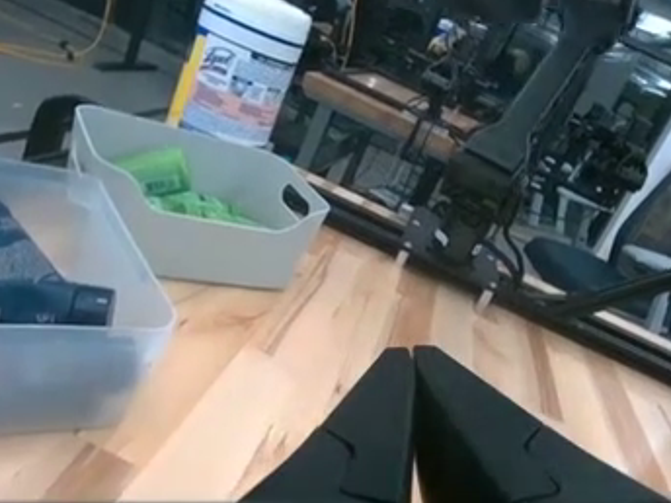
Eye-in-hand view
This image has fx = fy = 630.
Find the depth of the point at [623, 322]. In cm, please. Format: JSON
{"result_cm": 80.4}
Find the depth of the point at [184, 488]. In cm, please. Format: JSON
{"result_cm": 31.2}
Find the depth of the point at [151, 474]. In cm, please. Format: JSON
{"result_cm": 31.1}
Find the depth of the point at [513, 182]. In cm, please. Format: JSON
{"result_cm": 68.8}
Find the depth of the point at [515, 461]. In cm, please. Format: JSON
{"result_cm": 6.5}
